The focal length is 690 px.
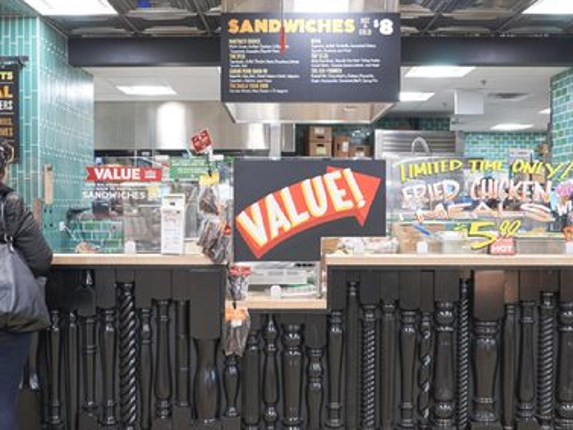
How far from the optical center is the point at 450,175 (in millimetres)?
3783

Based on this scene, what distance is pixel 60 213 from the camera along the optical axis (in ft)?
22.0

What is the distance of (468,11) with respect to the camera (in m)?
5.91

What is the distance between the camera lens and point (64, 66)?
22.3 feet

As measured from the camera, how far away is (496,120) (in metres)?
12.4

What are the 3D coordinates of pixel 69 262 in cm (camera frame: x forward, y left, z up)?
(331, 105, -23)

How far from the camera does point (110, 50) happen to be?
22.5ft

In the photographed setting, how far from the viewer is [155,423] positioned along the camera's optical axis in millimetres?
3311

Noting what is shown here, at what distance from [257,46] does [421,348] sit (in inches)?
114

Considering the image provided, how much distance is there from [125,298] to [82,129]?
4.53 meters

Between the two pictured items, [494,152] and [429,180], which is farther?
[494,152]

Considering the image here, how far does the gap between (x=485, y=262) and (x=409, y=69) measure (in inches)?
180

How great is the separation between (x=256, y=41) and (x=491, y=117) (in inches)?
299

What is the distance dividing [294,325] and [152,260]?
744 millimetres

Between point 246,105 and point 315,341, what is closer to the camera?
point 315,341

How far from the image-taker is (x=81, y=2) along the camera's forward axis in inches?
220

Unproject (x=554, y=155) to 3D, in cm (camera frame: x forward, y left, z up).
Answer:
(752, -288, 64)

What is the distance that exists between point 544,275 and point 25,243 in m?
2.38

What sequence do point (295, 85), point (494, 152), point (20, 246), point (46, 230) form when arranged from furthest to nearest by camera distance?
1. point (494, 152)
2. point (46, 230)
3. point (295, 85)
4. point (20, 246)

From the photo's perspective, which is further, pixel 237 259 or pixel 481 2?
pixel 481 2

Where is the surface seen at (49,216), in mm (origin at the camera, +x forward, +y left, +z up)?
(6479, 2232, -15)

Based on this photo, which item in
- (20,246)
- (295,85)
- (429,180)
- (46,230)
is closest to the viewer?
(20,246)

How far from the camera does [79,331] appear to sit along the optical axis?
3372mm
